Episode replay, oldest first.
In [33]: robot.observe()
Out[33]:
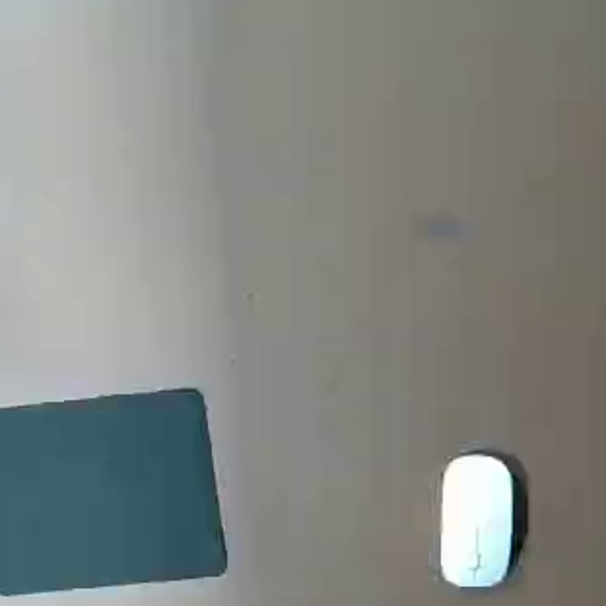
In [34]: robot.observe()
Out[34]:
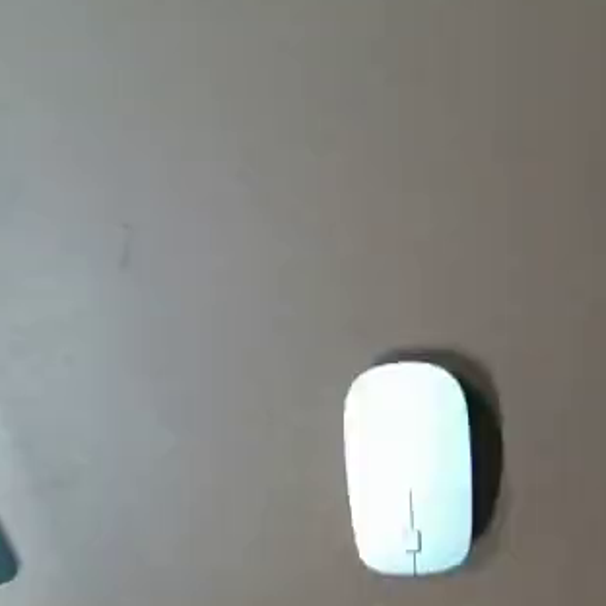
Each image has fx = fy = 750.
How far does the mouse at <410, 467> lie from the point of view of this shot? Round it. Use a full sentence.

In camera coordinates, the mouse at <410, 467> has a depth of 14 in.

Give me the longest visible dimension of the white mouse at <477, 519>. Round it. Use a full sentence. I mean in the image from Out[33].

The real-world length of the white mouse at <477, 519> comes to approximately 4 in.

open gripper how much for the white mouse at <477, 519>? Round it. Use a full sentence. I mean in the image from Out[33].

In reality, the white mouse at <477, 519> is 2 in wide.

